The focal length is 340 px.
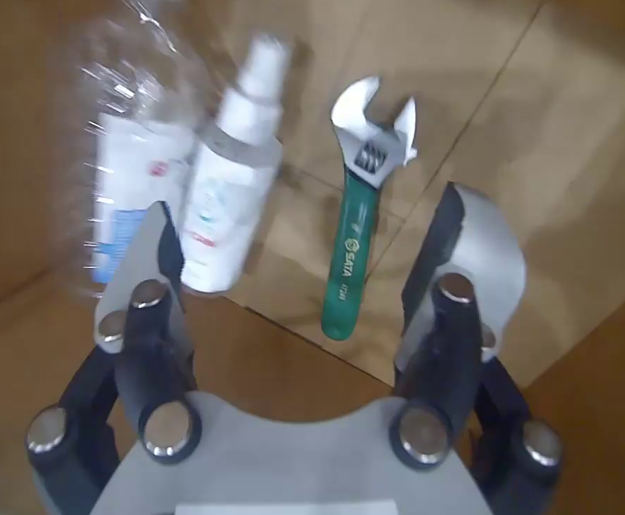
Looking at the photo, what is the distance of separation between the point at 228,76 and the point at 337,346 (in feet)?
0.572

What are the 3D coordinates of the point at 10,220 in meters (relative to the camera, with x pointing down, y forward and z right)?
(-0.017, 0.155, -0.149)

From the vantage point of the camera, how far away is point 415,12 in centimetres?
12.1

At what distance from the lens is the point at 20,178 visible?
146 millimetres

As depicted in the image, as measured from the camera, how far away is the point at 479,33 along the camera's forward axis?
0.120m

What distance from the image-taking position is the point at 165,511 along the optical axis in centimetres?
5.7

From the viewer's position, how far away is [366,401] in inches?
8.61

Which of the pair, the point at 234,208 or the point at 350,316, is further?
the point at 350,316

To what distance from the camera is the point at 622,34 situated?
0.351 ft

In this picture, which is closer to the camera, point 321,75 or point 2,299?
point 321,75

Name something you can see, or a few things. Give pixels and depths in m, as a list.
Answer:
- wrench (359, 208): 0.151 m

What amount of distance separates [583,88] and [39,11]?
0.219 meters

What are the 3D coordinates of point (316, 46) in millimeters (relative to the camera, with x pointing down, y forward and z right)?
(-94, 138, 1)

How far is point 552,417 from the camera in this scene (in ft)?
0.591

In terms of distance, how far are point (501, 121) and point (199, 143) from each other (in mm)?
133

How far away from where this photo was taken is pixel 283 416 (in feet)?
0.638

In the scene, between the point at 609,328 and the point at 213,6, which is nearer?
the point at 213,6

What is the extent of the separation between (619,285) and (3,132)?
0.288 meters
